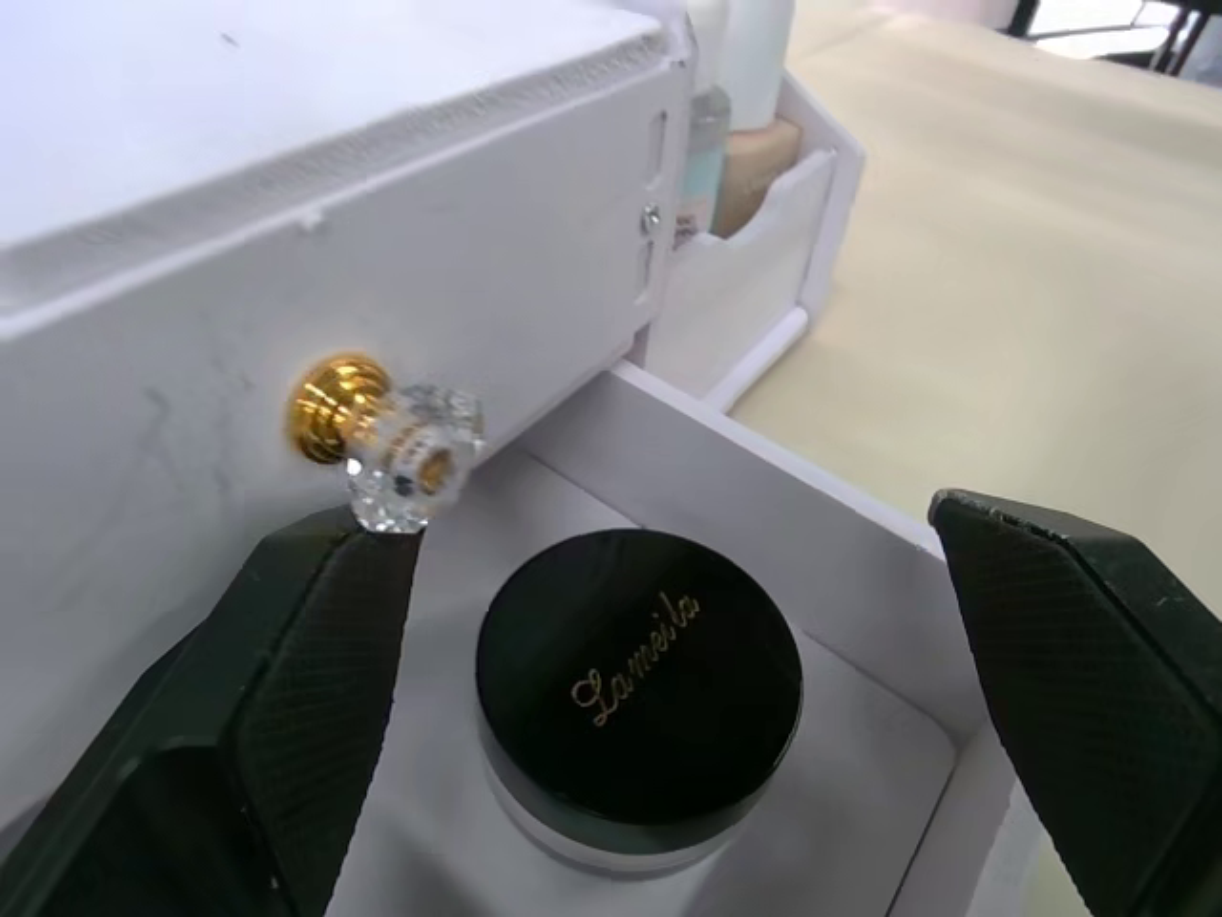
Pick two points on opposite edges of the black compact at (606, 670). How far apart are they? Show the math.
Physical span ≈ 4.6 cm
Edge pixels: (497, 596), (767, 780)
Span in the image = √((767 − 497)² + (780 − 596)²) = 327 px
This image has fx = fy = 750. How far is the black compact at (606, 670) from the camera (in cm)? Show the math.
Distance from the camera = focal length × physical span / span in the image = 750 × 4.6 / 327 = 10.6 cm
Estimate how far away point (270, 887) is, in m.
0.060
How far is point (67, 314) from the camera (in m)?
0.060
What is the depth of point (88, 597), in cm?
7.1
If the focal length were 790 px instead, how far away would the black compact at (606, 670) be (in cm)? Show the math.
Distance from the camera = focal length × physical span / span in the image = 790 × 4.6 / 327 = 11.1 cm
